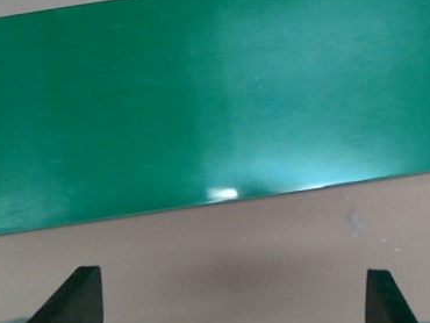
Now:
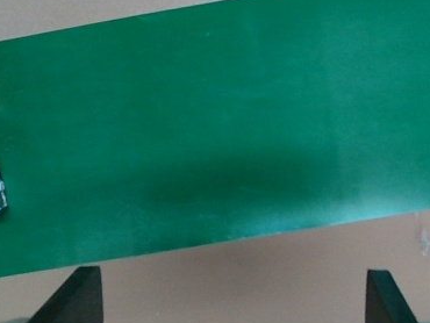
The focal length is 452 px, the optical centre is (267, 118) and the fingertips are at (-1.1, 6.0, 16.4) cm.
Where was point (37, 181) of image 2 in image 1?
out of view
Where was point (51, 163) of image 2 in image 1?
out of view
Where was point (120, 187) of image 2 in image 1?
[37, 163]
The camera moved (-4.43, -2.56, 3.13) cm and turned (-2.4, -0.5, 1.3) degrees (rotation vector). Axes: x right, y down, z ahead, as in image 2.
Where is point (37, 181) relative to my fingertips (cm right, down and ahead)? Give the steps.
In image 1: out of view, so can't triangulate
Depth: about 28.2 cm
Right of the camera: about -14.5 cm
Down from the camera: about 4.0 cm
Offset = (right, down, depth) - fingertips = (-14.5, 4.0, 28.2) - (-1.1, 6.0, 16.4) = (-13.4, -2.0, 11.8) cm
Between the fingers? no
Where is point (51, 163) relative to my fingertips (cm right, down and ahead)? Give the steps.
In image 1: out of view, so can't triangulate
Depth: about 28.0 cm
Right of the camera = (x - centre x) * depth / focal length = (51 - 267) * 28.0 / 452 = -13.4 cm
Down from the camera = (y - centre y) * depth / focal length = (163 - 118) * 28.0 / 452 = 2.8 cm
Offset = (right, down, depth) - fingertips = (-13.4, 2.8, 28.0) - (-1.1, 6.0, 16.4) = (-12.3, -3.2, 11.6) cm
Between the fingers? no
